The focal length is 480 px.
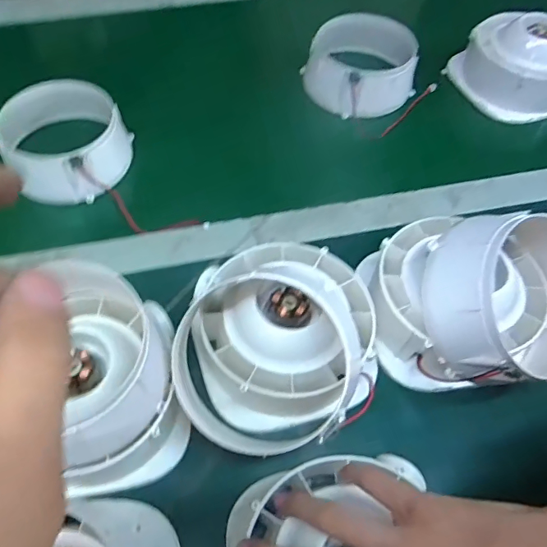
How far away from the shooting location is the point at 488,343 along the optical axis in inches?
12.57

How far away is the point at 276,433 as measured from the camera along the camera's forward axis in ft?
1.147

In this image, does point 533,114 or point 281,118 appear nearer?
point 533,114

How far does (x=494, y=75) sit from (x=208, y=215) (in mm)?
479

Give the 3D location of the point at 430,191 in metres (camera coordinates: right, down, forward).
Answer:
(0.156, -0.080, 0.500)

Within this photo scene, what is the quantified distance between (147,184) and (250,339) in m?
0.571

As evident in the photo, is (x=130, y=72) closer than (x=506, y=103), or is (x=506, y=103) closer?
(x=506, y=103)

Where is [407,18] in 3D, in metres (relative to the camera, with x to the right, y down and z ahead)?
(0.219, -0.420, 0.845)

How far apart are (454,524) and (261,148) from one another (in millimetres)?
707

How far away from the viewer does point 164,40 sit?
2.506 feet

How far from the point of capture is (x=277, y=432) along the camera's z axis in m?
0.350

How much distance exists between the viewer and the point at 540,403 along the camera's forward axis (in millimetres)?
382

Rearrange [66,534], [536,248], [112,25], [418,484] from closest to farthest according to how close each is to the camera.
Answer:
1. [66,534]
2. [418,484]
3. [536,248]
4. [112,25]

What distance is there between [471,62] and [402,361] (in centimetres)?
40.7

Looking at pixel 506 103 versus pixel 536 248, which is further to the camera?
pixel 506 103

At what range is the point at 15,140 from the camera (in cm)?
45.5

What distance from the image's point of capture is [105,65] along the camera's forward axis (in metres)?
0.758

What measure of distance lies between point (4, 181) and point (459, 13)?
913 millimetres

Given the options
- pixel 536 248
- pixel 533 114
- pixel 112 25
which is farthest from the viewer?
pixel 112 25

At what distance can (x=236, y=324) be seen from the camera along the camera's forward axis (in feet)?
1.126

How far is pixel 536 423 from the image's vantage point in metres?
0.378

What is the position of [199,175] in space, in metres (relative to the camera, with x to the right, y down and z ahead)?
(-0.133, -0.169, 0.844)

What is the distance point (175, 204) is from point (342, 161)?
0.981 ft
